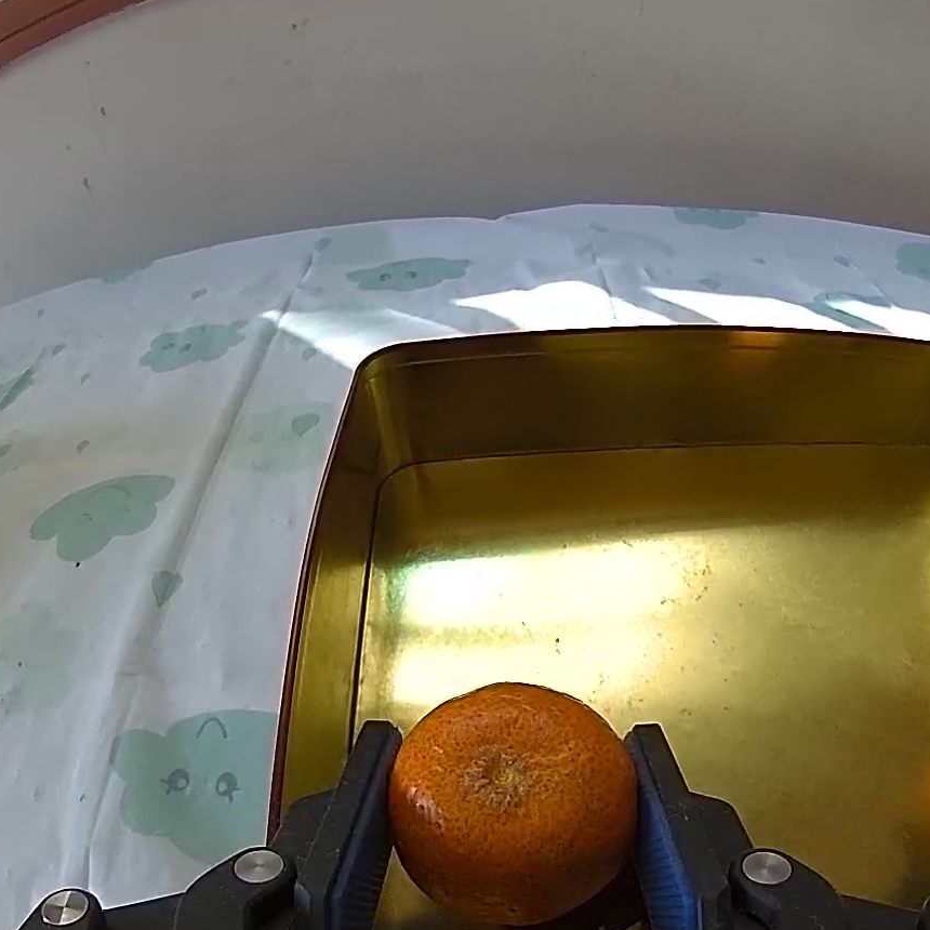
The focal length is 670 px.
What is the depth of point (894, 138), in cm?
42.8
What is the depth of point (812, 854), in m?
0.136
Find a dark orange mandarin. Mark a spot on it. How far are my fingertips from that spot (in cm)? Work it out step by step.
Where the fingertips would meet: pixel (507, 739), depth ≈ 13.1 cm
Dark orange mandarin: pixel (514, 783), depth ≈ 9.5 cm
Ahead = object depth - fingertip depth = 9.5 - 13.1 = -3.6 cm
Right of the fingertips ≈ 0.1 cm
Down from the fingertips ≈ -0.3 cm
Total distance = sqrt(ahead^2 + right^2 + down^2) = sqrt((-3.6)^2 + 0.1^2 + (-0.3)^2) = 3.6 cm
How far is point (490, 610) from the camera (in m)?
0.188
